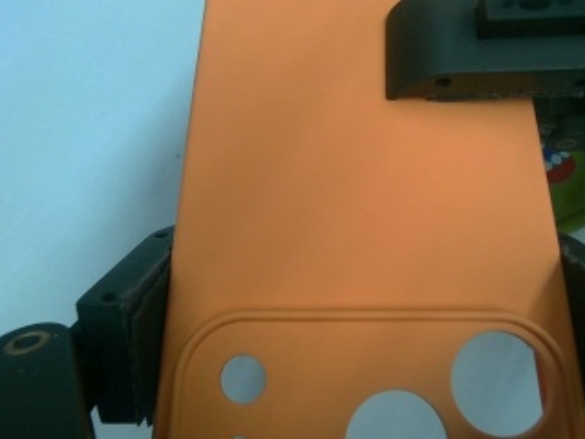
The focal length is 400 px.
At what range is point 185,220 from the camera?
2.93 inches

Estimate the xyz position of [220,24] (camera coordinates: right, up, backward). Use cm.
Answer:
(-1.5, 4.1, -8.5)

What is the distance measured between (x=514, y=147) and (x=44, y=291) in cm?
17.3

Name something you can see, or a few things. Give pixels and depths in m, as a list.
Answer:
- case [362,183]: 0.073 m

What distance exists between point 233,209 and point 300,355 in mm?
29

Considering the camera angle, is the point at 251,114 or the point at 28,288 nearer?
the point at 251,114

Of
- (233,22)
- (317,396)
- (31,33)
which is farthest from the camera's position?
(31,33)

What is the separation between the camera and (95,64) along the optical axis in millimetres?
193

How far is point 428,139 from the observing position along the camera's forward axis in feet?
0.245

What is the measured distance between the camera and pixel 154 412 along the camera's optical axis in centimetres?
6.9

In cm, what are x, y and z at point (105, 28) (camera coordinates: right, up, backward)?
(-9.1, 9.3, -19.9)

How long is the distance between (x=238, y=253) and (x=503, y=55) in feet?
0.186

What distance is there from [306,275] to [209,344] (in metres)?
0.020

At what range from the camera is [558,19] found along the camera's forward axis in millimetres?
63

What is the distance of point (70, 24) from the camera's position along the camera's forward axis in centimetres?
20.0

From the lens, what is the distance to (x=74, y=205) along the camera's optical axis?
0.569 feet

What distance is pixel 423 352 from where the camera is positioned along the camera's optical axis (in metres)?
0.065

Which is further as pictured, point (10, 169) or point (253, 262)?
point (10, 169)
